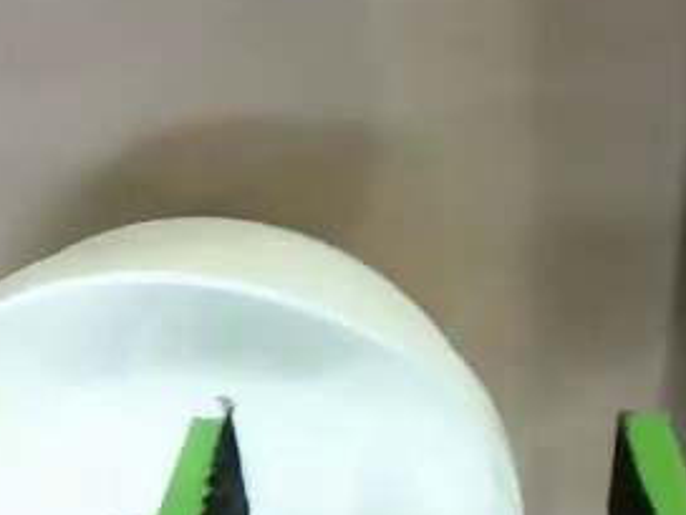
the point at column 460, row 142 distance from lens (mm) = 167
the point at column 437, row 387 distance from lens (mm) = 148
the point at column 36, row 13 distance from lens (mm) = 158
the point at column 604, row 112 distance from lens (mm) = 163
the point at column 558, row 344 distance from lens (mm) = 190
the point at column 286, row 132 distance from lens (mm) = 168
